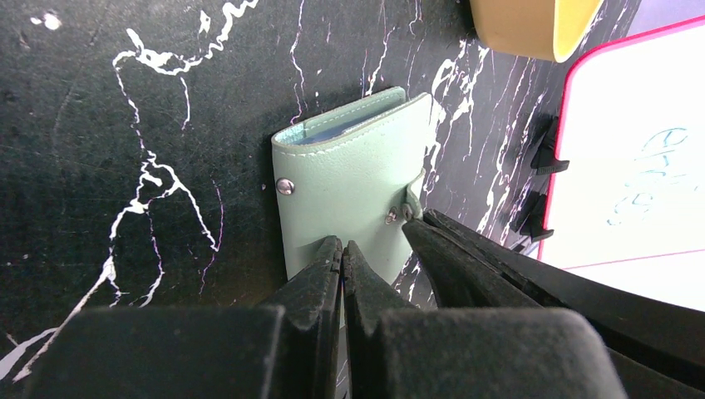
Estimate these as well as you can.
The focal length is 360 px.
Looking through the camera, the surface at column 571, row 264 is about 571 mm away.
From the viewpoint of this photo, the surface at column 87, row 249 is 91 mm away.
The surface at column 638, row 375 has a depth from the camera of 92 mm.
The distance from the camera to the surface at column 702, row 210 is 447 mm.
